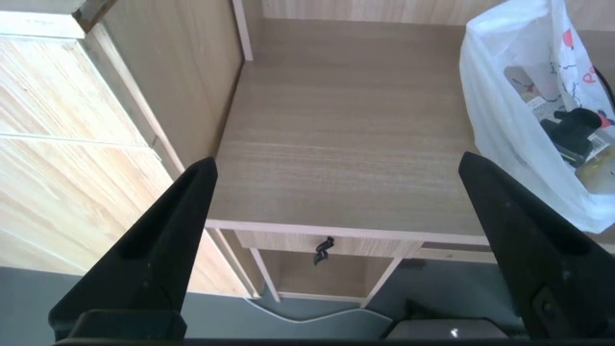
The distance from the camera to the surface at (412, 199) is 43.4 cm.
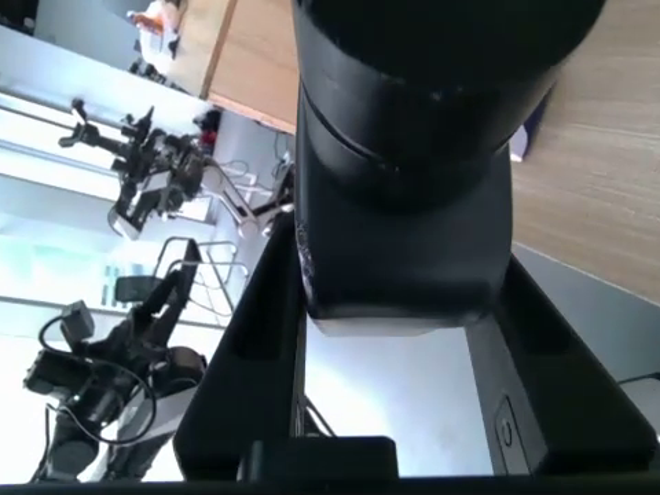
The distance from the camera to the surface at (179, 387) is 67.1 cm.
